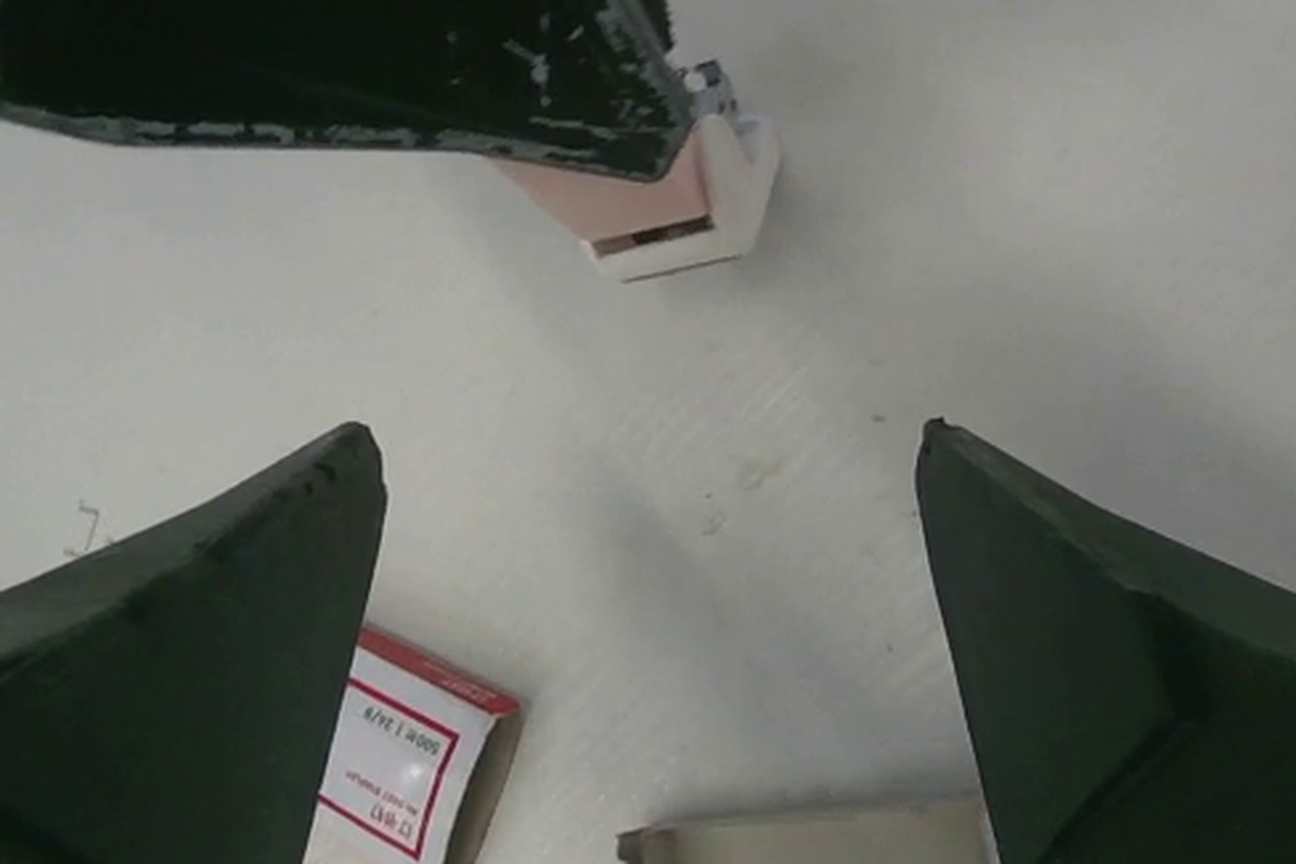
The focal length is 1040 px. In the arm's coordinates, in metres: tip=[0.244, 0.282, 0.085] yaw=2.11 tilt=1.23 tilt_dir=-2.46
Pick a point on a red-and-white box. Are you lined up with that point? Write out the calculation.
Red-and-white box: pixel (425, 740)
Going straight down, the gripper lands at: (784, 512)
Error right in the image: about -0.072 m
Error up in the image: about -0.045 m
Image right, in the arm's axes = (cos(yaw), sin(yaw)) = (cos(2.11), sin(2.11)) = (-0.513, 0.858)
Image up, in the arm's axes = (-sin(yaw), cos(yaw)) = (-0.858, -0.513)
Move = error right * image right + error up * image up = -0.072 * (-0.513, 0.858) + (-0.045) * (-0.858, -0.513) = (0.076, -0.039) m
Target = tip + move = (0.244, 0.282) + (0.076, -0.039) = (0.320, 0.243) m
Length of the move = sqrt(0.076^2 + (-0.039)^2) = 0.085 m
Lined up (within 0.02 m)? 0.085 >= 0.02, so no
